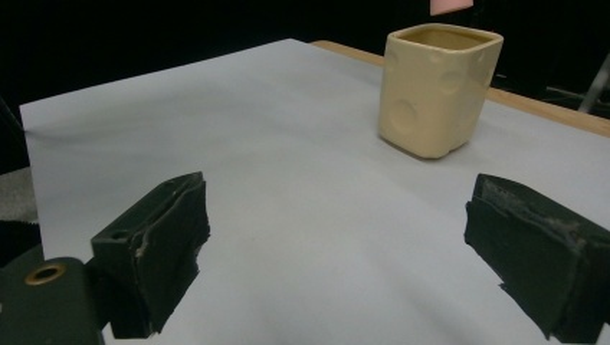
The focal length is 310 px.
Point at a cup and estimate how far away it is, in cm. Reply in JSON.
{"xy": [435, 89], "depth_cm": 26.6}
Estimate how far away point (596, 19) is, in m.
1.367
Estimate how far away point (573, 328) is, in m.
0.061
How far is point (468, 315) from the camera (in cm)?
18.7
